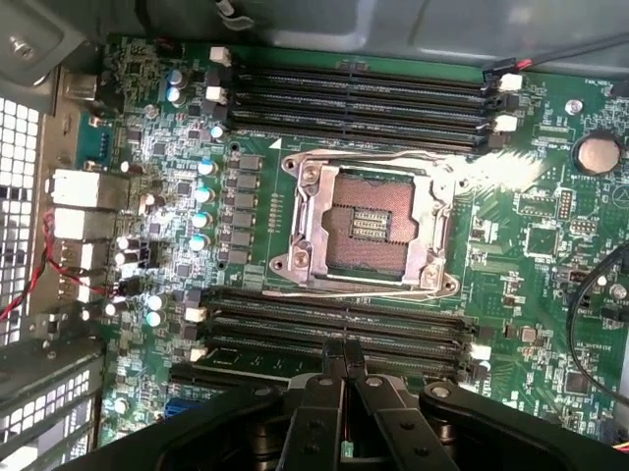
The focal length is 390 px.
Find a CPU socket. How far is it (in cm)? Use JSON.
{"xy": [371, 218], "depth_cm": 20.9}
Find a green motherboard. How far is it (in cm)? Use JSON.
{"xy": [534, 221], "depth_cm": 20.4}
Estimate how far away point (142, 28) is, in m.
0.21
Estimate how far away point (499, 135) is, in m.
0.18
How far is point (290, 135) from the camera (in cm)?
21.2
